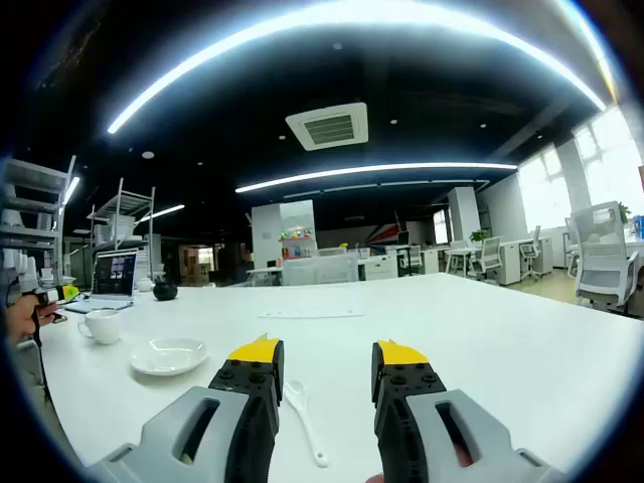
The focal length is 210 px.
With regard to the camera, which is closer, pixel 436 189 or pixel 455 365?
pixel 455 365

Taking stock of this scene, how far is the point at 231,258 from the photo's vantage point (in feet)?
17.428

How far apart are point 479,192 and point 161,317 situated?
7.322 meters

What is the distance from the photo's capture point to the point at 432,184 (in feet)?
16.203

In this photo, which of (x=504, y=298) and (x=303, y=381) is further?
(x=504, y=298)

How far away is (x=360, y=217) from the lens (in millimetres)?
5409

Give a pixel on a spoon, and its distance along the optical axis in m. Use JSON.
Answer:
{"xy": [305, 420], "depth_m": 0.153}

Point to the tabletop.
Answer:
(503, 342)

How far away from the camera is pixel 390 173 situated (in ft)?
14.342

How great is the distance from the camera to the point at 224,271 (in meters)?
5.134

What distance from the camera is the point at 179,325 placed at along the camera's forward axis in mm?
440

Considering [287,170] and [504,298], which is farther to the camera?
[287,170]

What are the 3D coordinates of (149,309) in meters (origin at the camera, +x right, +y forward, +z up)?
(-0.678, 0.569, -0.255)

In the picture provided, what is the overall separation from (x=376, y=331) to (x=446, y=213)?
6.017 m

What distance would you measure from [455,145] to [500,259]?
7.152 ft

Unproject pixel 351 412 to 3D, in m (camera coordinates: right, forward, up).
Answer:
(0.025, 0.163, -0.170)

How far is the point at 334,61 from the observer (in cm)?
145.4

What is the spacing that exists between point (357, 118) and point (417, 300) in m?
2.327

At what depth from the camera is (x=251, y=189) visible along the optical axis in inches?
176.27
